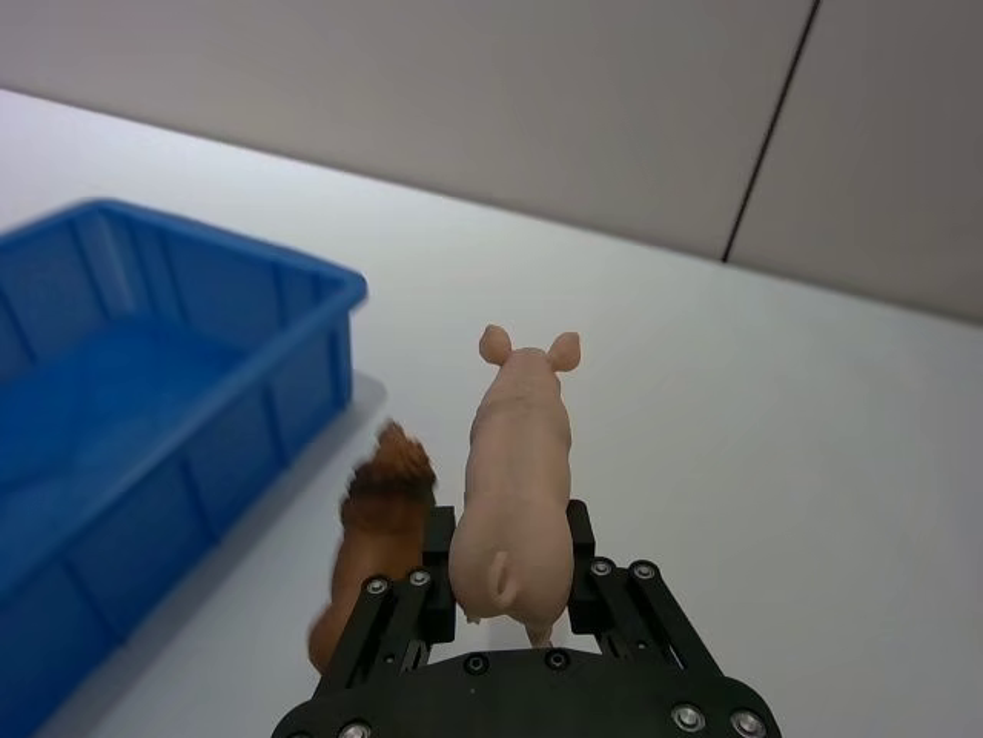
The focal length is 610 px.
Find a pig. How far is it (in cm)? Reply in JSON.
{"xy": [510, 545], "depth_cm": 14.4}
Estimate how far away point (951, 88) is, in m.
0.382
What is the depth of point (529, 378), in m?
0.177
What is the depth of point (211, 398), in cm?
22.1
